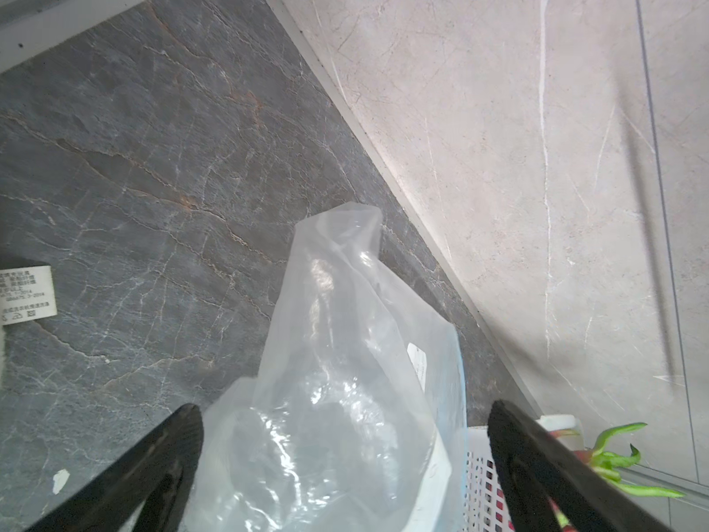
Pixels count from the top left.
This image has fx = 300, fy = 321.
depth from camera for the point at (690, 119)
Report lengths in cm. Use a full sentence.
The depth of the point at (690, 119) is 23.2 cm.
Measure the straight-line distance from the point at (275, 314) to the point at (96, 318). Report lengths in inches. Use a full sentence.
The point at (275, 314) and the point at (96, 318) are 4.5 in apart.
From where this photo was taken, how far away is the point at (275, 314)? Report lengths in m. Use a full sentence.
From where the picture was taken, the point at (275, 314) is about 0.246 m away.
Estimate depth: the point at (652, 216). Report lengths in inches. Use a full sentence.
In camera coordinates, the point at (652, 216) has a depth of 11.5 in.
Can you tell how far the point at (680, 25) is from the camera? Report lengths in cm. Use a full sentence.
Seen from the camera, the point at (680, 25) lies at a depth of 19.8 cm.
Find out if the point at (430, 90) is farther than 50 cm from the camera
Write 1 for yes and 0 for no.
0
